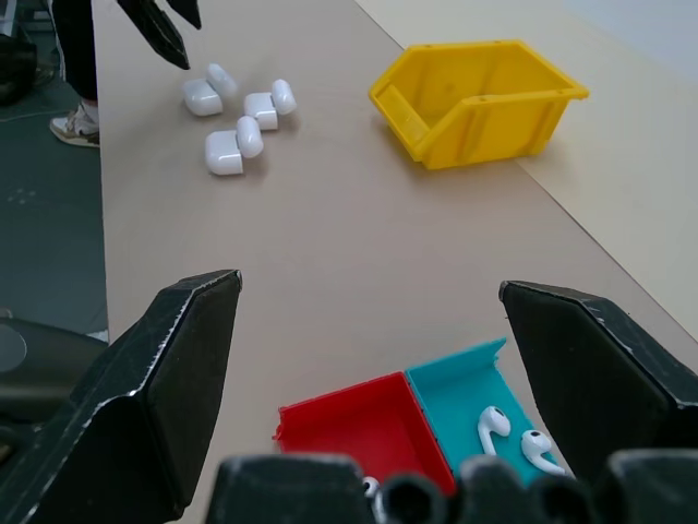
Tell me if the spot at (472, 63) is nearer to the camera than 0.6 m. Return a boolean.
true

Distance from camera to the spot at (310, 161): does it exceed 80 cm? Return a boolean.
false

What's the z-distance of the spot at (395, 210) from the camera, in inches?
14.2 in

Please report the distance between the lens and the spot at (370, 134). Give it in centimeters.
43.0 cm

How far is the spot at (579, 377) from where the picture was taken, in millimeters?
72 mm

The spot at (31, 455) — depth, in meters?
0.050 m

